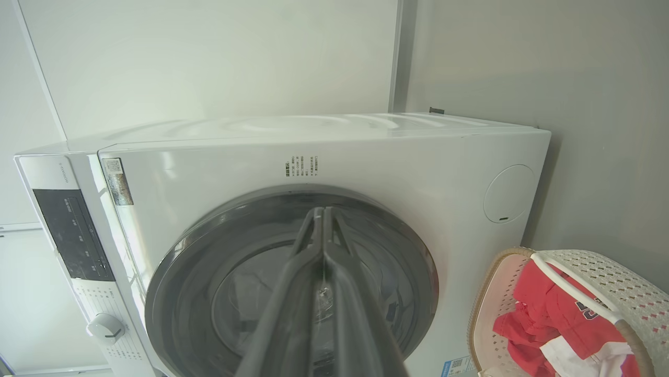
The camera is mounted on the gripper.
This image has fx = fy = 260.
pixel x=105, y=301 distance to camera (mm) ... 452
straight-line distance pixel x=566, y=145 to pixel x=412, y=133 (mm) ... 275
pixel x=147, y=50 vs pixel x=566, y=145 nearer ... pixel x=566, y=145
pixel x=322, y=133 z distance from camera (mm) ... 419
